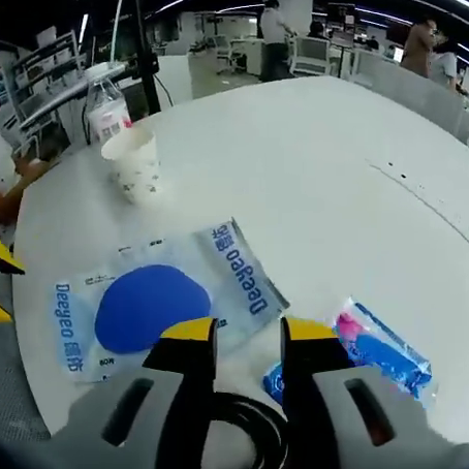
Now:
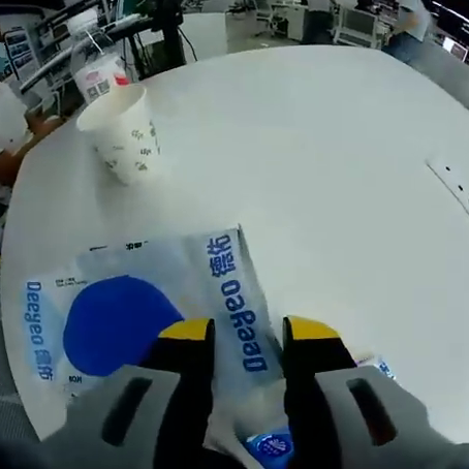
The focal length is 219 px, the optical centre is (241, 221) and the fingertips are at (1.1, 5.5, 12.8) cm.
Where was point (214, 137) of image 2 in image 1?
[203, 166]
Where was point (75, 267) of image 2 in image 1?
[104, 266]
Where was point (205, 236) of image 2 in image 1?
[208, 229]
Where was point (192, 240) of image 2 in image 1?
[199, 233]
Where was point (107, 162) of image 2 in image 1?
[126, 185]
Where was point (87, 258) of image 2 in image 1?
[115, 258]
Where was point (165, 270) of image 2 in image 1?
[182, 255]
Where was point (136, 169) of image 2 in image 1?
[148, 191]
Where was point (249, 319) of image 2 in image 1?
[250, 271]
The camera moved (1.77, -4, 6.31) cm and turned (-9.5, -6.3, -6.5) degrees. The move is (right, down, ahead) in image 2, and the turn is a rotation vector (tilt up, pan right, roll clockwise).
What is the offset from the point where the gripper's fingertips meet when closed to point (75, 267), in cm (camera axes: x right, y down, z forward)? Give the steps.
Same point in image 1: (104, 266)
Lens distortion: too large to triangulate
Depth ≈ 13.9 cm
Right of the camera ≈ -13.7 cm
Down from the camera ≈ 3.8 cm
Offset = (right, down, depth) - fingertips = (-13.7, 3.8, 13.9) - (1.1, 5.5, 12.8) = (-14.8, -1.7, 1.1) cm
Between the fingers? no
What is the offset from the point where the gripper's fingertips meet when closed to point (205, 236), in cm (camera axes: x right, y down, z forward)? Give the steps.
Same point in image 1: (208, 229)
Lens distortion: small
With the camera's turn undone = (208, 229) rotated by (9.5, 6.3, 6.5) degrees = (234, 190)
Parallax in y = 190 - 236 = -46 px
Pixels from centre = 190 - 221 = -31 px
Depth = (focal length · move down - pixels from centre · move ahead) / parallax = (219 · (-4) - (-31) · 6.31) / (-46) = (-876 - (-195.61)) / (-46) = -680.39 / (-46) = 14.8 cm
Right of the camera = (x - centre x) · depth / focal length = (205 - 241) · 14.8 / 219 = -2.4 cm
Down from the camera = (y - centre y) · depth / focal length = (236 - 221) · 14.8 / 219 = 1.0 cm
Offset = (right, down, depth) - fingertips = (-2.4, 1.0, 14.8) - (1.1, 5.5, 12.8) = (-3.5, -4.5, 2.0) cm
Between the fingers? no
